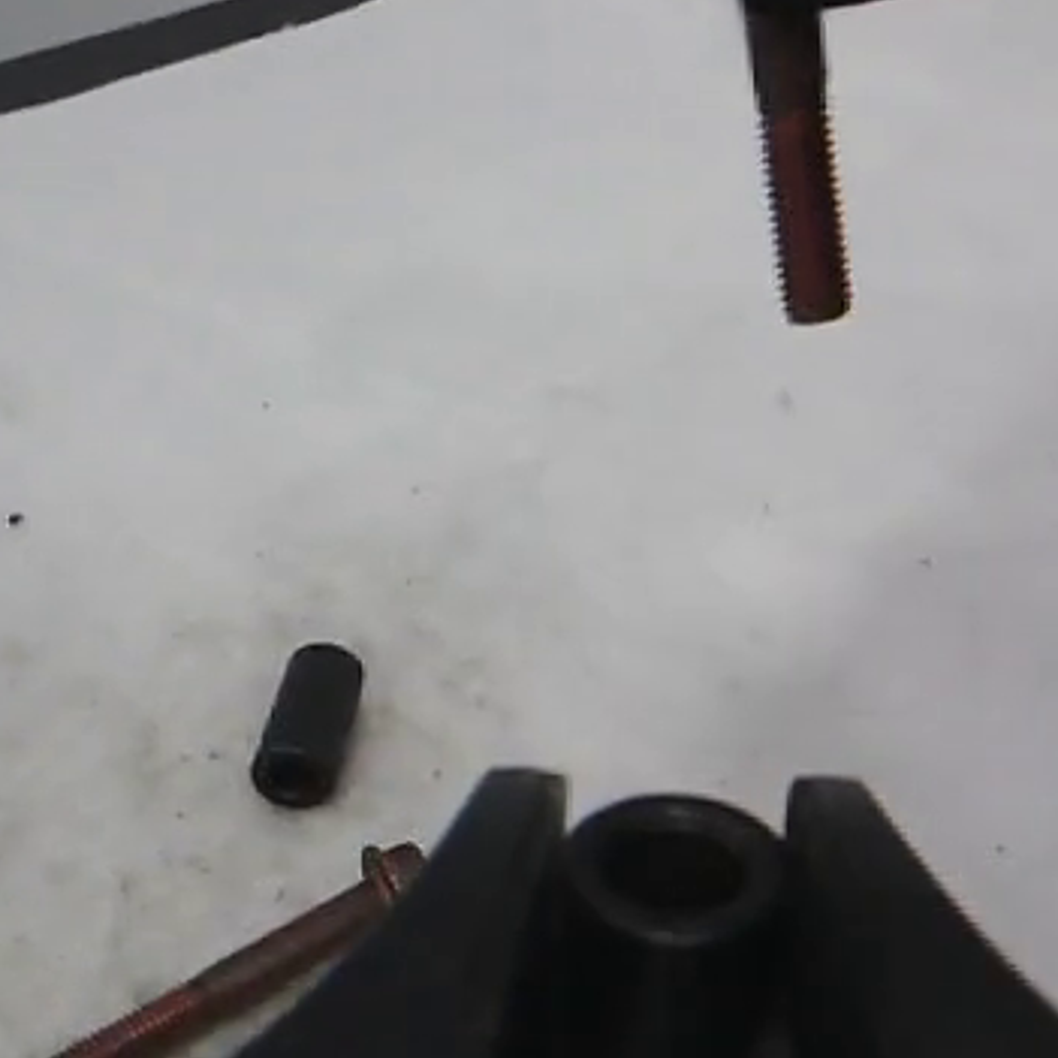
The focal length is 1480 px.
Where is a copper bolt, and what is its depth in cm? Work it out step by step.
Position in the image: (785, 40)
Endpoints: (782, 15), (821, 320)
Span in pixels = sqrt((821 - 782)**2 + (320 - 15)**2) = 307 px
Physical span ~ 3.9 cm
Depth = focal length * physical span / span in pixels = 1480 * 3.9 / 307 = 18.8 cm
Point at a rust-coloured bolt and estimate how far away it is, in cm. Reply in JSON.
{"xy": [248, 975], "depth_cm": 27.5}
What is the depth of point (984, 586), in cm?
40.4
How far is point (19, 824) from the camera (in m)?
0.311
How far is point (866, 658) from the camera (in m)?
0.376
